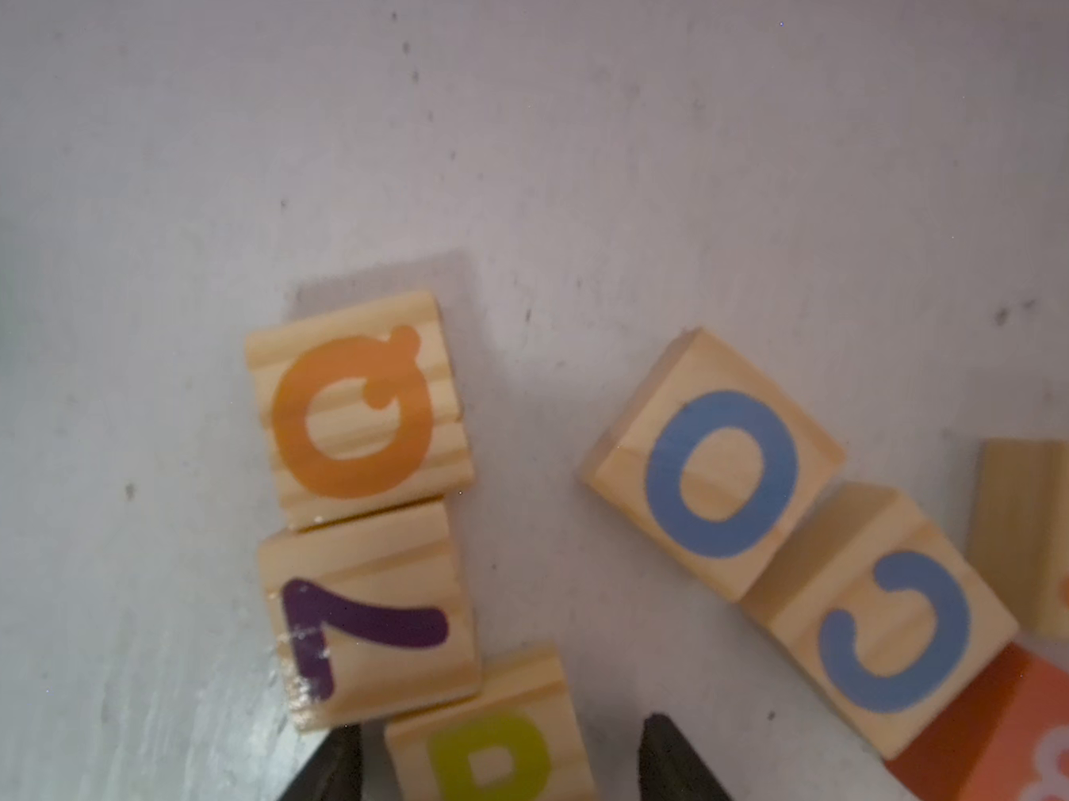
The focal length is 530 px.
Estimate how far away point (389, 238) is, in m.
0.10
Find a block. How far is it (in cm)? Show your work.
Location: (711, 459)
Opposite edges: (652, 537), (774, 385)
Size in pixels = sqrt((774 - 652)^2 + (537 - 385)^2) = 195 px
Actual size ≈ 3.0 cm
Distance from the camera = focal length * actual size / size in pixels = 530 * 3.0 / 195 = 8.2 cm
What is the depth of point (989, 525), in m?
0.10
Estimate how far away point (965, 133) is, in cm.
9.9
